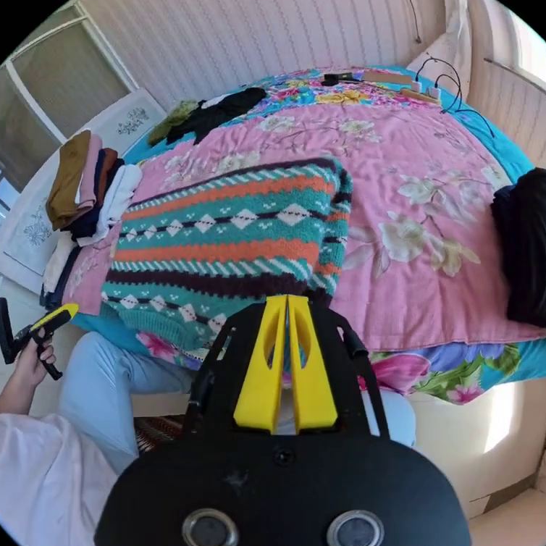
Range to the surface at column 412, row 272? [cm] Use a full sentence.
The depth of the surface at column 412, row 272 is 26.0 cm.
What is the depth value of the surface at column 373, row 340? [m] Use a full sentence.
Along the camera's viewing axis, the surface at column 373, row 340 is 0.249 m out.
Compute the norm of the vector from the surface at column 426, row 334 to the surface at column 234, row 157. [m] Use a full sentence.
The distance separating the surface at column 426, row 334 and the surface at column 234, row 157 is roughly 0.668 m.
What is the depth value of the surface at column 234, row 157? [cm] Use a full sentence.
The surface at column 234, row 157 sits 59.2 cm from the camera.
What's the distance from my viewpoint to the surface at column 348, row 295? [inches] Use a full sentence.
From where the picture was taken, the surface at column 348, row 295 is about 10.9 in away.
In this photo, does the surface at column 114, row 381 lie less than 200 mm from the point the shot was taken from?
no
